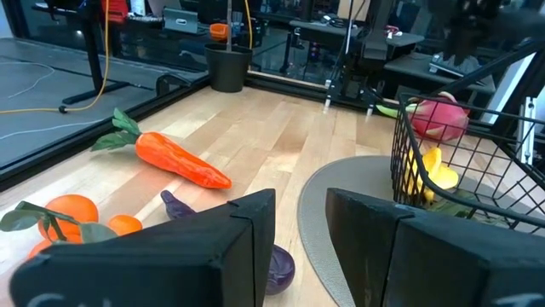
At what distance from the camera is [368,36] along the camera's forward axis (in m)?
0.618

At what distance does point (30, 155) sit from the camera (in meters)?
0.353

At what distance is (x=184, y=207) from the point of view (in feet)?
0.955

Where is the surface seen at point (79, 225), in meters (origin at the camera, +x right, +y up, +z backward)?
(-0.155, -0.056, -0.216)

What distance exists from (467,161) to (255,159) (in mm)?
416

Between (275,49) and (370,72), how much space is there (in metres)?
2.269

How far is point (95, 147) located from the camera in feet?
1.237

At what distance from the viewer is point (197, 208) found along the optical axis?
32.5 cm

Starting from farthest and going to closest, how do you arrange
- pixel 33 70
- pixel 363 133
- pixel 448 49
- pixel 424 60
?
pixel 33 70 → pixel 424 60 → pixel 363 133 → pixel 448 49

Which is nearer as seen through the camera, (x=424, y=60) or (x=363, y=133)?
(x=363, y=133)

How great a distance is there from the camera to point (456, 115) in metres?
0.542

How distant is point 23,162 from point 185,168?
197mm

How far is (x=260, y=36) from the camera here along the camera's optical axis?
2750mm

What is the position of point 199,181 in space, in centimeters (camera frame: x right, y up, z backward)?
(-9.7, -3.4, -35.5)

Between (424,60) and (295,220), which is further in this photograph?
(424,60)

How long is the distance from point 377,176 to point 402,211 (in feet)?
1.317

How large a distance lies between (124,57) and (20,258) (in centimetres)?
351.8

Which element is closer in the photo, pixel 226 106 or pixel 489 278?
pixel 489 278

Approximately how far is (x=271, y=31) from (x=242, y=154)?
2556 millimetres

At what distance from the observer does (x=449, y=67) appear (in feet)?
3.198

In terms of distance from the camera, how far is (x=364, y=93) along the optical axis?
0.732m

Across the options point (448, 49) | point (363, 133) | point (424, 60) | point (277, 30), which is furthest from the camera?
point (277, 30)

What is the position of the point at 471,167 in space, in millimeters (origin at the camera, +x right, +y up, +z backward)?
(370, -24, -514)
